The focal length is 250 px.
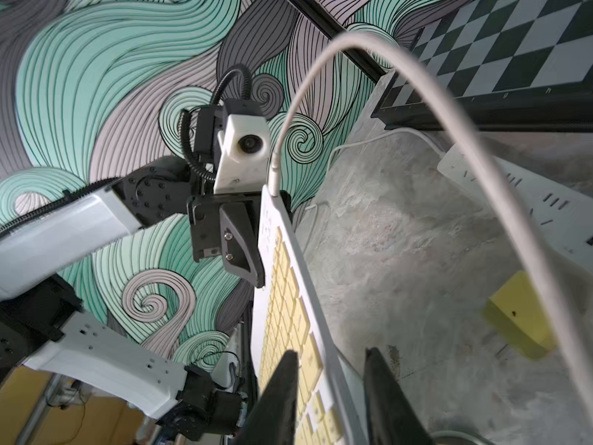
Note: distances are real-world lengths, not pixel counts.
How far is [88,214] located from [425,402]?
40.3 centimetres

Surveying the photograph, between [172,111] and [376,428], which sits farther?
[172,111]

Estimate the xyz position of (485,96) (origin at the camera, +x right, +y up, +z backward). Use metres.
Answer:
(0.208, 0.129, -0.249)

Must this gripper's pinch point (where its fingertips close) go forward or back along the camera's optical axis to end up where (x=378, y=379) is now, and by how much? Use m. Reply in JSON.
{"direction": "back", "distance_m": 0.021}

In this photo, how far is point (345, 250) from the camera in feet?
1.429

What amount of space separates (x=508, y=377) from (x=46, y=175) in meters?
0.856

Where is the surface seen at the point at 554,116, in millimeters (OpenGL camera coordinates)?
(231, 88, -196)

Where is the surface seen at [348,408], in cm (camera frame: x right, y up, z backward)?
(2.1, -6.8, -9.6)

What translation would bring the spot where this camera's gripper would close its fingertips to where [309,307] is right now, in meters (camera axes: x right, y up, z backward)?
(-0.005, 0.012, -0.026)

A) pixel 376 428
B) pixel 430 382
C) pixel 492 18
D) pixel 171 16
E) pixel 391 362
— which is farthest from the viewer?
pixel 171 16

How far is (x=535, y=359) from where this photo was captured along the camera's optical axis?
0.515 feet

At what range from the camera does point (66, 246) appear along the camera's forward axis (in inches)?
12.96

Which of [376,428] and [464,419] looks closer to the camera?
[376,428]

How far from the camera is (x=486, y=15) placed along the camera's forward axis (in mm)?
300

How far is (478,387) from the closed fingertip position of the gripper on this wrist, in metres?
0.180

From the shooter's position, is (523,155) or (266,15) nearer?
(523,155)

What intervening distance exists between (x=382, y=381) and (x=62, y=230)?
383mm

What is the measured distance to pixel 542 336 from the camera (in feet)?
0.485

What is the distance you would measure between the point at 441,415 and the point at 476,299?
0.321ft

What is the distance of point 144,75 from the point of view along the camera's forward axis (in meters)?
0.591

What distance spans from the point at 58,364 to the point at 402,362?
1.548 ft

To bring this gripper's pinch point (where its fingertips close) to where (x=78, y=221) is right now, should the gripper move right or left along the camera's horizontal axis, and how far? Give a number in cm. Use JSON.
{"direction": "left", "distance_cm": 25.9}

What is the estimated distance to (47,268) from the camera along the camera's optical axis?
1.113ft

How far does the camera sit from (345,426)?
91 millimetres

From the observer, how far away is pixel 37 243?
0.321 metres

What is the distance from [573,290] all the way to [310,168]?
24.61 inches

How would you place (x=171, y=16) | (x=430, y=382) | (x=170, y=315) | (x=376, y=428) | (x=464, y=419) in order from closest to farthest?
(x=376, y=428)
(x=464, y=419)
(x=430, y=382)
(x=171, y=16)
(x=170, y=315)
